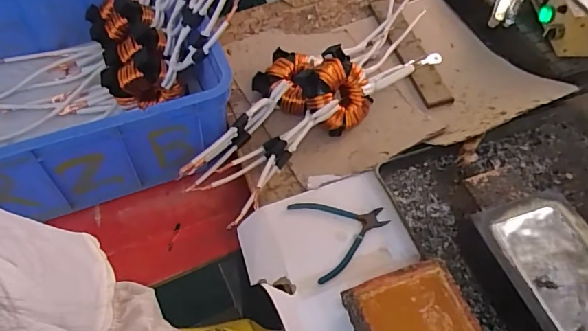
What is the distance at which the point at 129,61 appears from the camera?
783 mm

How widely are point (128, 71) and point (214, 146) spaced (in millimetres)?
206

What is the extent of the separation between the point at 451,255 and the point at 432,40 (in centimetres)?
47.1

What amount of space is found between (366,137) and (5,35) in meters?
0.762

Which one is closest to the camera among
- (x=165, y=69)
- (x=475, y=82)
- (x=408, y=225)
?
(x=408, y=225)

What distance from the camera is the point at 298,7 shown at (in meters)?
0.990

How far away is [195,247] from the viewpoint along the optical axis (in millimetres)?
744

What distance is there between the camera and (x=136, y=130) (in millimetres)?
659

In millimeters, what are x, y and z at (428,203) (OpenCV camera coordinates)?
(208, 59, 732)

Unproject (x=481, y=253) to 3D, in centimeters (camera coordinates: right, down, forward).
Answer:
(26.6, 12.4, 67.7)

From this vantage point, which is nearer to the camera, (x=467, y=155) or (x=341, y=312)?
(x=341, y=312)

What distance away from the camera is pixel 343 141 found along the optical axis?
32.18 inches

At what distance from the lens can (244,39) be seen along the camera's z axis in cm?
93.6

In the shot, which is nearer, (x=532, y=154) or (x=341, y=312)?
(x=341, y=312)

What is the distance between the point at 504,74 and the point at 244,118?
0.505m

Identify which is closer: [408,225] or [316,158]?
[408,225]

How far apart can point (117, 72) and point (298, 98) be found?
0.319 meters

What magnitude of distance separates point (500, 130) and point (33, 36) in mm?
927

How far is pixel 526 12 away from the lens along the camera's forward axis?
92.8 centimetres

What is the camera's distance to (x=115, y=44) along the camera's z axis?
2.716 feet

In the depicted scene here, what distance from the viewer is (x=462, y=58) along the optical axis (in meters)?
0.939

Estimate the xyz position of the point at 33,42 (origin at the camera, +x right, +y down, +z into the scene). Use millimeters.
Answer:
(-548, -258, 934)

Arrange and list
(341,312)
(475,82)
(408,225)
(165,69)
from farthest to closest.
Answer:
(475,82) > (165,69) > (408,225) > (341,312)
